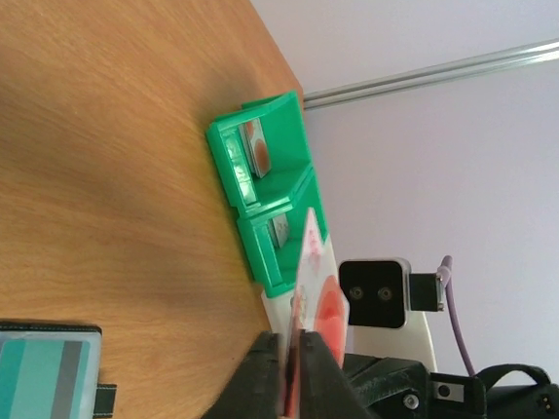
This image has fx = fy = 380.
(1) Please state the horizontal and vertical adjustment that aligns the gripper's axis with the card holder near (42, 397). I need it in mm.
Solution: 147 millimeters to the left and 121 millimeters down.
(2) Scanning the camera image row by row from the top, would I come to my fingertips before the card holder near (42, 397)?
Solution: Yes.
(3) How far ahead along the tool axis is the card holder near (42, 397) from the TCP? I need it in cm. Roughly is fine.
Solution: 8 centimeters.
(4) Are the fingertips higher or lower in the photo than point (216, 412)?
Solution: Higher.
